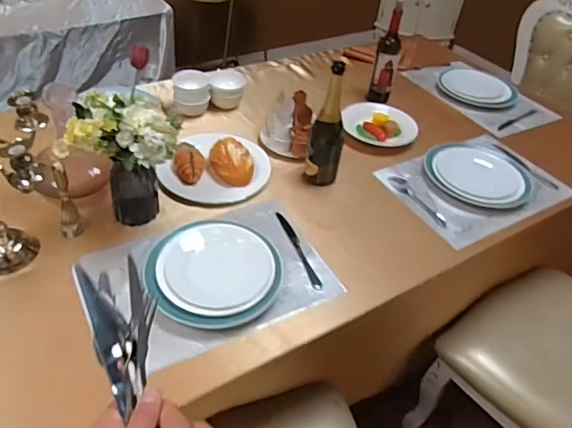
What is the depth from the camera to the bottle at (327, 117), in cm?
119.6
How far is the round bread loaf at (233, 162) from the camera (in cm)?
124.7
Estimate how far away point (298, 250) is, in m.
1.081
